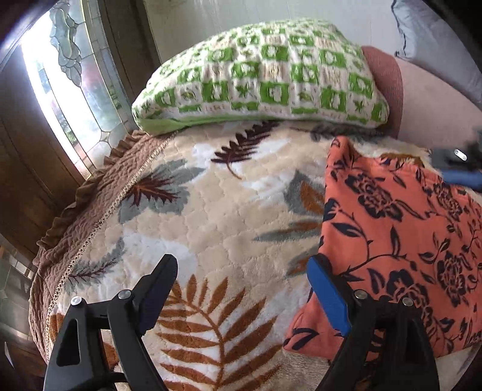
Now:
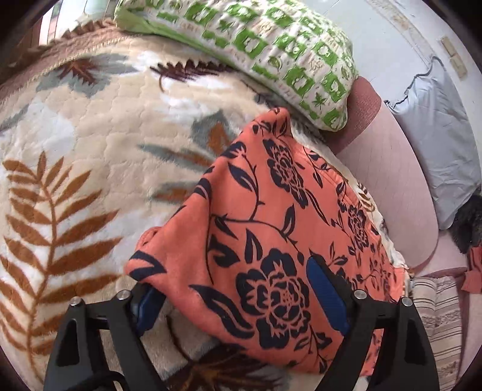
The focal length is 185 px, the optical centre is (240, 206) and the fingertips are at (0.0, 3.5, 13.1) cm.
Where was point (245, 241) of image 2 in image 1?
[369, 278]
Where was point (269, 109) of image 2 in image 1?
[329, 142]
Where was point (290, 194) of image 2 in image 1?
[387, 217]
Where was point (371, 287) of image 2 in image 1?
[477, 250]
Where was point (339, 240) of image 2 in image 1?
[437, 227]
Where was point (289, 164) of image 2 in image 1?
[373, 186]
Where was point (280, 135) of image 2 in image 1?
[353, 163]
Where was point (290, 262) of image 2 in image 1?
[406, 275]
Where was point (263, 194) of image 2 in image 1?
[368, 233]
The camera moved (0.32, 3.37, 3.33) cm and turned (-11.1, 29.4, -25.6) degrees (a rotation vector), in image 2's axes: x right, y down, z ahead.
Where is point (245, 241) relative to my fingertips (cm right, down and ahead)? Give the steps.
In image 1: (369, 278)
Lens distortion: too large to triangulate
Depth by eye ~ 12.4 cm
Right of the camera = (x - centre x) * depth / focal length = (245 - 240) * 12.4 / 185 = 0.3 cm
Down from the camera = (y - centre y) * depth / focal length = (241 - 206) * 12.4 / 185 = 2.3 cm
Offset = (right, down, depth) - fingertips = (0.3, 2.3, 12.4) - (0.0, 3.5, 13.1) = (0.3, -1.2, -0.7) cm
Between the fingers? maybe
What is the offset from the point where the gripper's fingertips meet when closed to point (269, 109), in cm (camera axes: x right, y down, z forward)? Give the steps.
In image 1: (329, 142)
Lens distortion: too large to triangulate
Depth by eye ~ 26.0 cm
Right of the camera ~ 4.5 cm
Down from the camera ~ -15.3 cm
Offset = (right, down, depth) - fingertips = (4.5, -15.3, 26.0) - (0.0, 3.5, 13.1) = (4.5, -18.8, 12.9) cm
Between the fingers? no
